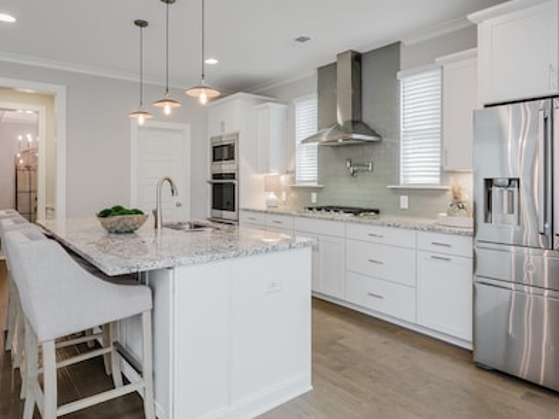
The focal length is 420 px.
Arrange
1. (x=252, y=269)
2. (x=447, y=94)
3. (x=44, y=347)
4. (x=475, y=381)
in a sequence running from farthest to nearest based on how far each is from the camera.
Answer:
(x=447, y=94) → (x=475, y=381) → (x=252, y=269) → (x=44, y=347)

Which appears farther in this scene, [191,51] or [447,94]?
[191,51]

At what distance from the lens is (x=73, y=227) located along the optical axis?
314 cm

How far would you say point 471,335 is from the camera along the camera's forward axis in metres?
2.99

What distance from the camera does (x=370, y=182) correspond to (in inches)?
174

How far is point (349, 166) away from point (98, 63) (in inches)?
123

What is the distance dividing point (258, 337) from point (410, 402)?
3.13ft

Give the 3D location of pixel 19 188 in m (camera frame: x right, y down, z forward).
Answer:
(-5.80, -0.48, 9.35)

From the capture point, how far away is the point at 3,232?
2.51 m

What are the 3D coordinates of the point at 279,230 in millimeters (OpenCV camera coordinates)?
(4, 236, 4663)

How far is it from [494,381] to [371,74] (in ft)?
10.0

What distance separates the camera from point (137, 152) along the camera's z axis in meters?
5.46

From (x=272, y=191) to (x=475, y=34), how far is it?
10.1ft

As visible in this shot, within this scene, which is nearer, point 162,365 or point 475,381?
point 162,365

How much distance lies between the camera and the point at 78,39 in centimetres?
403

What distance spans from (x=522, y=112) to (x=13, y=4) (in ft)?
12.4

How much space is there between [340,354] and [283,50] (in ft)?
10.1

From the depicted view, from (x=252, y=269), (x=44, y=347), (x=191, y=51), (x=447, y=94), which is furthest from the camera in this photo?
(x=191, y=51)

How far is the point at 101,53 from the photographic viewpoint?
4471mm

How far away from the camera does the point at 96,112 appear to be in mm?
5136

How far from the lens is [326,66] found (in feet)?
15.8

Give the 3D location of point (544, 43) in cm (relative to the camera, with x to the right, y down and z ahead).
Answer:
(159, -100, 247)

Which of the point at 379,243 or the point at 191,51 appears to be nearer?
the point at 379,243
